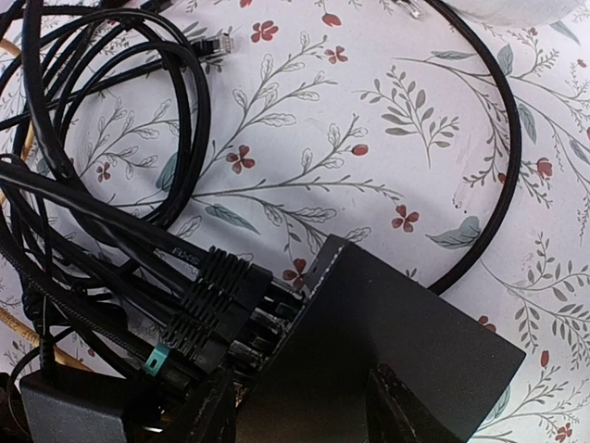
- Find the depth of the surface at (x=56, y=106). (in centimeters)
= 15.6
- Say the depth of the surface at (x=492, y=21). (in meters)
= 0.143
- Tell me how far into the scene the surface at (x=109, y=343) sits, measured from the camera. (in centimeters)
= 15.0
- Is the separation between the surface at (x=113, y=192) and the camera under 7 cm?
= nope
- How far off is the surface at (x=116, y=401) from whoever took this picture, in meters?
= 0.074
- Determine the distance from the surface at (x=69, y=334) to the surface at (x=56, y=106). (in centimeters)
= 14.6
